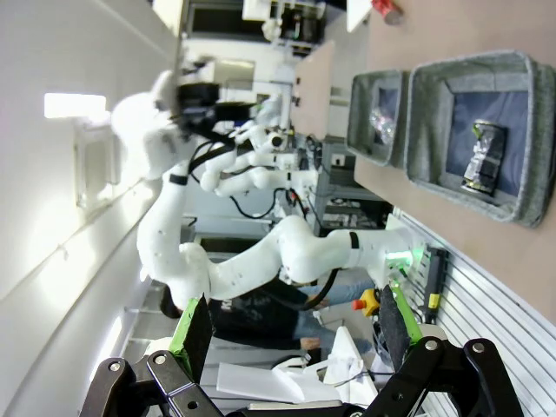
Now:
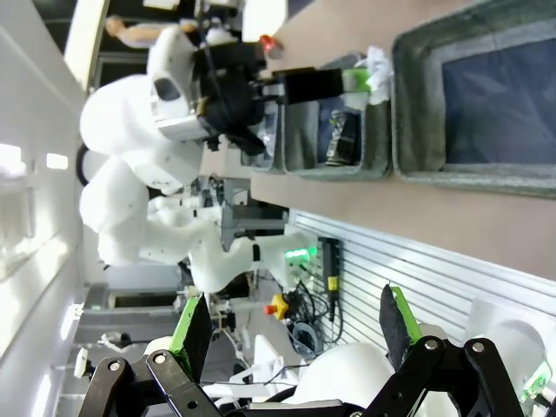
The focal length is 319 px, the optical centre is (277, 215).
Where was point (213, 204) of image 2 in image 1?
[308, 166]
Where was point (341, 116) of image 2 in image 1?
[489, 130]
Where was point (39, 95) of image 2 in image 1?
[125, 44]
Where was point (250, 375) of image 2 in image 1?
[325, 368]
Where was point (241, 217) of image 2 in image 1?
[338, 184]
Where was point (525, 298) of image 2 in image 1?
out of view
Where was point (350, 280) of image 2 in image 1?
[453, 302]
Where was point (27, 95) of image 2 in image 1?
[111, 44]
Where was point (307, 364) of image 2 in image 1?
[386, 372]
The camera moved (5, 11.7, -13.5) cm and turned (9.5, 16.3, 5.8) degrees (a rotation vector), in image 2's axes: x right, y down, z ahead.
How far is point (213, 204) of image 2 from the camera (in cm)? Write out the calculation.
In image 1: (308, 166)
Lens distortion: small
Without the rotation = (308, 166) rotated by (-9.5, -16.3, -5.8) degrees = (214, 221)
Parallax in y = 221 - 204 = 17 px
Pixels from centre = 221 - 215 = 6 px
Depth = (focal length · move down - pixels from centre · move ahead) / parallax = (319 · 11.7 - 6 · (-13.5)) / 17 = (3732.3 - (-81)) / 17 = 3813.3 / 17 = 224.3 cm
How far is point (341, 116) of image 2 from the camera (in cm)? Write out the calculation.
In image 1: (489, 130)
Lens distortion: too large to triangulate
Depth ≈ 60.6 cm
